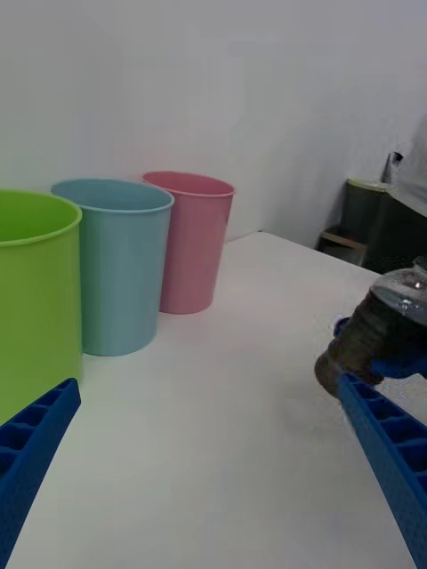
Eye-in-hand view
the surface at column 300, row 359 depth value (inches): 21.0
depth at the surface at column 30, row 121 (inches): 16.8
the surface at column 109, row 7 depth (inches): 17.6
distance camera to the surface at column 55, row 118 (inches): 17.7
